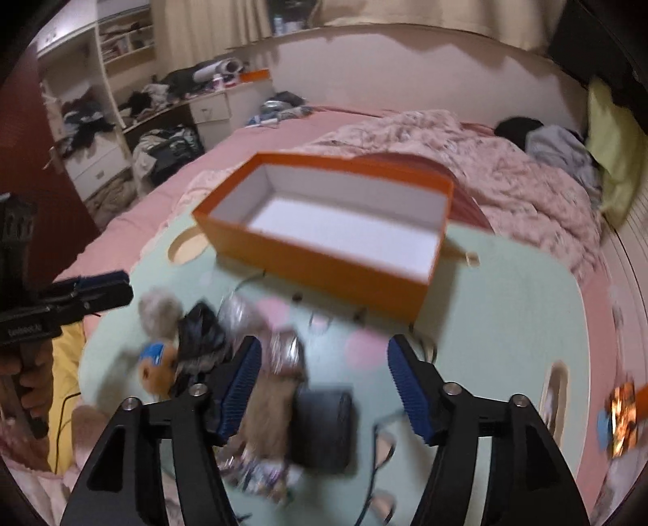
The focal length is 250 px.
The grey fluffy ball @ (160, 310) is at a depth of 20.2 cm.
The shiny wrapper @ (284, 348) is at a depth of 17.8 cm.
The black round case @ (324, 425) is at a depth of 13.2 cm.
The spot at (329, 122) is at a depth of 111.0 cm.
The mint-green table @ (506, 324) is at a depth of 18.0 cm.
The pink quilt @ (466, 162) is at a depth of 65.5 cm.
